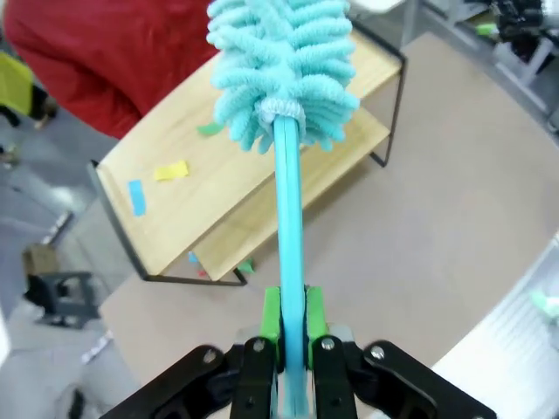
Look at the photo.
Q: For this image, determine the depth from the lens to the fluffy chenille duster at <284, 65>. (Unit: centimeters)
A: About 11.7 cm.
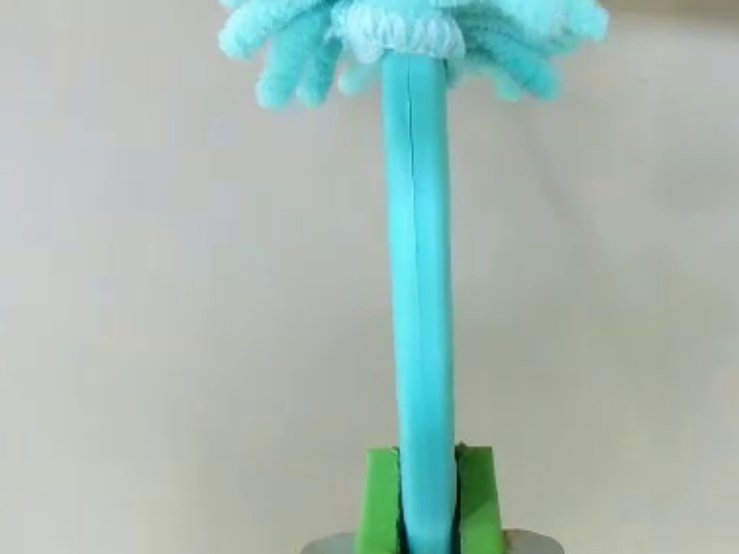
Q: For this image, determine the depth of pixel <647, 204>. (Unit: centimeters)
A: About 30.5 cm.
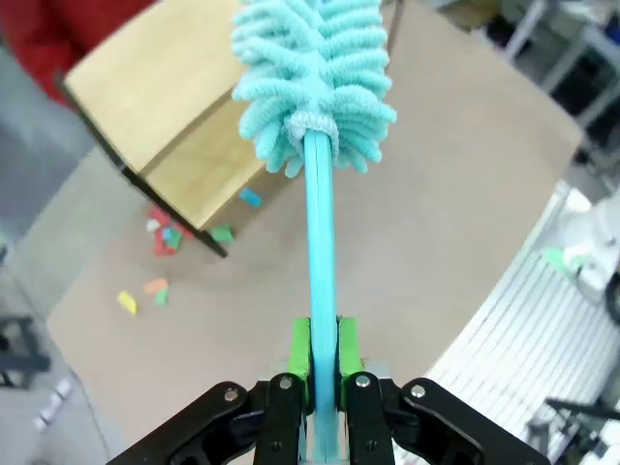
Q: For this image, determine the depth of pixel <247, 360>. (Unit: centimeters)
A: About 56.6 cm.
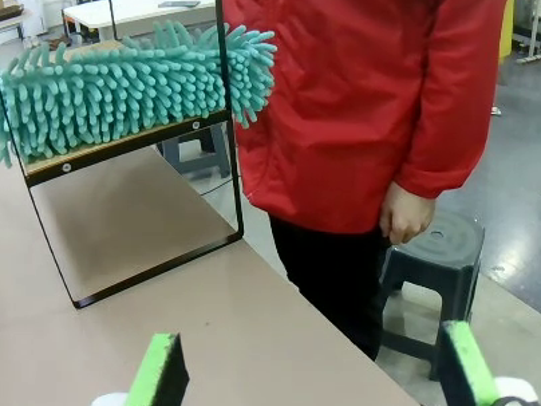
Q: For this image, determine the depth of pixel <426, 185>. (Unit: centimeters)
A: About 57.0 cm.
